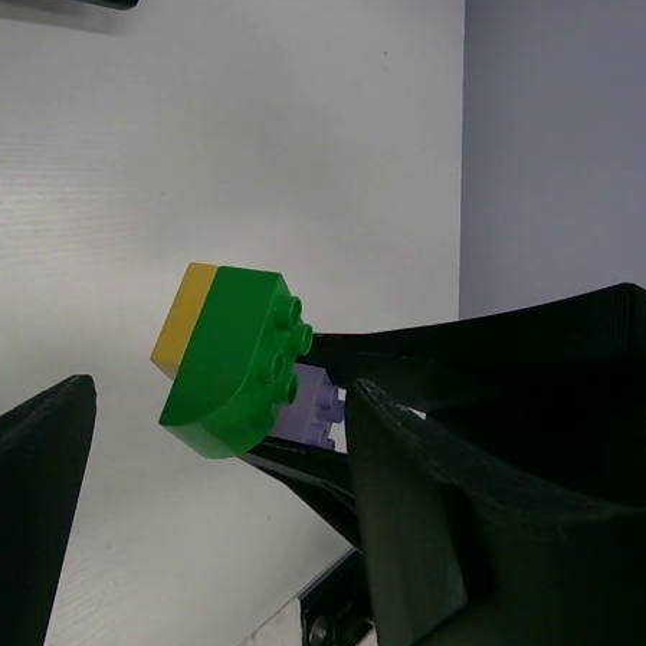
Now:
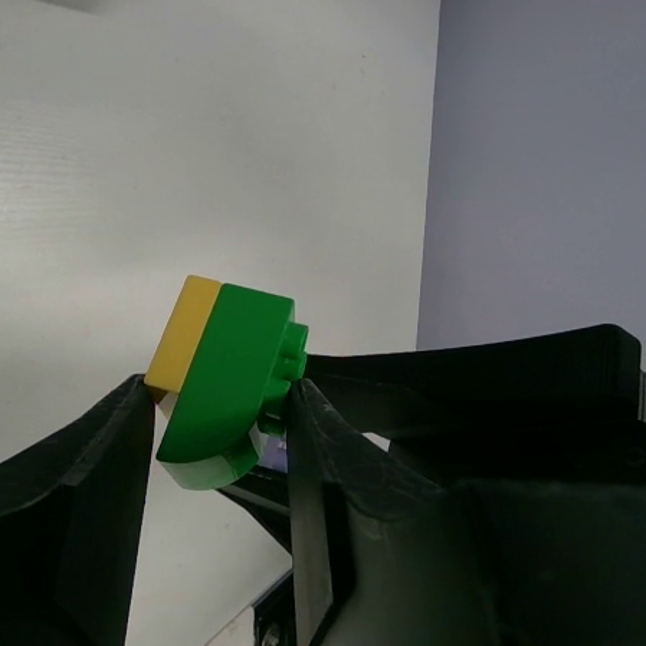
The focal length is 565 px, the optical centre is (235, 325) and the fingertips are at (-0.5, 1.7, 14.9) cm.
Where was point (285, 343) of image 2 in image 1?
[274, 313]
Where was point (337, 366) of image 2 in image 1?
[362, 342]
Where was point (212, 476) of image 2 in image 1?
[217, 441]
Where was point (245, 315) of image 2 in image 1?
[237, 292]
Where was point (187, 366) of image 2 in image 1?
[186, 341]
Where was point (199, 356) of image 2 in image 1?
[197, 332]
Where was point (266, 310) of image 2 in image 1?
[256, 285]
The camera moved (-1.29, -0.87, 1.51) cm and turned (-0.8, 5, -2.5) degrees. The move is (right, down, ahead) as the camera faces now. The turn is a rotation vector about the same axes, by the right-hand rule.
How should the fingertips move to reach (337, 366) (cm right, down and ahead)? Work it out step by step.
Match in image 1: (362, 342)
Lens distortion: small
With the camera's turn undone = (362, 342) rotated by (0.8, -5, 2.5) degrees = (310, 338)
Parallax in y = 338 − 366 = -28 px
Pixels from centre = 338 − 325 = 13 px
Depth = (focal length × move down − pixels from centre × move ahead) / parallax = (565 × (-0.87) − 13 × 1.51) / (-28) = (-491.55 − 19.63) / (-28) = -511.18 / (-28) = 18.3 cm
Right of the camera = (x − centre x) × depth / focal length = (337 − 235) × 18.3 / 565 = 3.3 cm
Down from the camera = (y − centre y) × depth / focal length = (366 − 325) × 18.3 / 565 = 1.3 cm
Offset = (right, down, depth) − fingertips = (3.3, 1.3, 18.3) − (-0.5, 1.7, 14.9) = (3.8, -0.4, 3.4) cm
Is that point where the fingertips would close? no
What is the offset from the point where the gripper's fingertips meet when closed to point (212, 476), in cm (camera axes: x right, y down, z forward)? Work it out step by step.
Match in image 1: (217, 441)
Lens distortion: small
With the camera's turn undone = (217, 441) rotated by (0.8, -5, 2.5) degrees = (163, 432)
Parallax in x = 163 − 212 = -49 px
Pixels from centre = 163 − 235 = -72 px
Depth = (focal length × move right − pixels from centre × move ahead) / parallax = (565 × (-1.29) − (-72) × 1.51) / (-49) = (-728.85 − (-108.72)) / (-49) = -620.13 / (-49) = 12.7 cm
Right of the camera = (x − centre x) × depth / focal length = (212 − 235) × 12.7 / 565 = -0.5 cm
Down from the camera = (y − centre y) × depth / focal length = (476 − 325) × 12.7 / 565 = 3.4 cm
Offset = (right, down, depth) − fingertips = (-0.5, 3.4, 12.7) − (-0.5, 1.7, 14.9) = (0.0, 1.7, -2.2) cm
Is that point where the fingertips would close? maybe
